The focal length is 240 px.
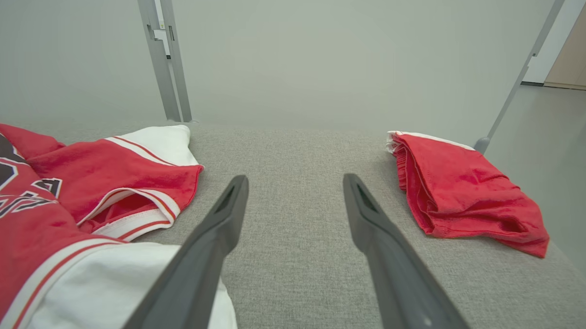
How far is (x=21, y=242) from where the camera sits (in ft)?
0.485

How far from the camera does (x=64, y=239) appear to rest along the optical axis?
14.8 cm

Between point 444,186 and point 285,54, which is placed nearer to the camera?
point 444,186

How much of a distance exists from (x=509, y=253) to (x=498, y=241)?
0.014m

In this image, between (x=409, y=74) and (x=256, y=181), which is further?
(x=409, y=74)

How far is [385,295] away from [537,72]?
13.094 ft

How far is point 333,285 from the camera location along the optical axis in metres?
0.198

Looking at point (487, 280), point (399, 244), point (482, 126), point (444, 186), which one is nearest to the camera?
point (399, 244)

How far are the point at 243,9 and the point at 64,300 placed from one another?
2.140ft

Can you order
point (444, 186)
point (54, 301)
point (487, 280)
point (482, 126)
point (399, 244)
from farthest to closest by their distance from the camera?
point (482, 126), point (444, 186), point (487, 280), point (54, 301), point (399, 244)

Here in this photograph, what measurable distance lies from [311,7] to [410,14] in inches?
9.74

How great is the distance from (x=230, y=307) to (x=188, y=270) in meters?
0.134

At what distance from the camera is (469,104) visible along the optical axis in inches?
28.61

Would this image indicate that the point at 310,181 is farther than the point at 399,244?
Yes

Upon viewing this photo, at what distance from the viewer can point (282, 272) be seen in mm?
203

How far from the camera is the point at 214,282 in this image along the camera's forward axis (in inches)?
2.79

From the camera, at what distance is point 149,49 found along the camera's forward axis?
634 millimetres

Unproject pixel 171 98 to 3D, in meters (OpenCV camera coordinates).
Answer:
(-0.368, -0.202, 0.713)

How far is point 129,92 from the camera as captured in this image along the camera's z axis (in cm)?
69.3

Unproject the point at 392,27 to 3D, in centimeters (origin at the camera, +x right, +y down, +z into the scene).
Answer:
(25.4, -35.1, 61.2)

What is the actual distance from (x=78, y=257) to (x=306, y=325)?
0.516ft

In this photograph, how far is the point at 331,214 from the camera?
0.260 metres

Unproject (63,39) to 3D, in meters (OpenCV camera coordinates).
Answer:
(-0.630, -0.343, 0.607)
